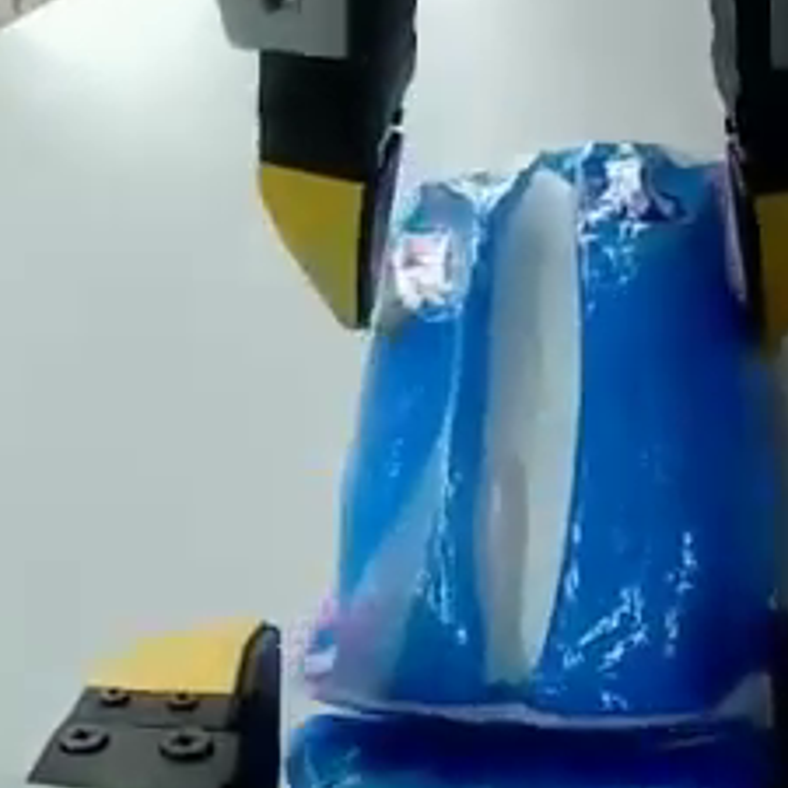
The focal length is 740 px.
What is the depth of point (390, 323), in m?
0.157
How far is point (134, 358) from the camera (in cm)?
24.7
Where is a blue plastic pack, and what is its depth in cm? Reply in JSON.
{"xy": [562, 467], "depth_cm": 12.3}
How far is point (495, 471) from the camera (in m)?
0.126
